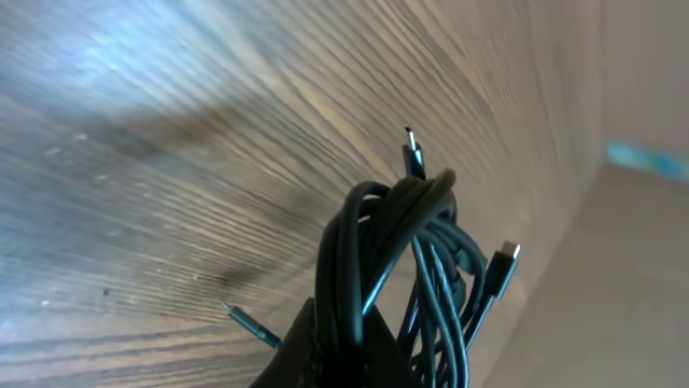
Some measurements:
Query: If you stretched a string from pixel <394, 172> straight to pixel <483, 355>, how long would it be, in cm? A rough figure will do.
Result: 59
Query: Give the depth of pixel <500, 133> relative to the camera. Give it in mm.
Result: 408
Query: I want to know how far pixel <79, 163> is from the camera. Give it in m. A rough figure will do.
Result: 0.15
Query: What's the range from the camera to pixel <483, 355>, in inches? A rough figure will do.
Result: 28
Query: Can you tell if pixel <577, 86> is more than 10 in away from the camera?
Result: yes
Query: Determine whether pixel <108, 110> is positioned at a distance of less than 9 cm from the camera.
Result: no
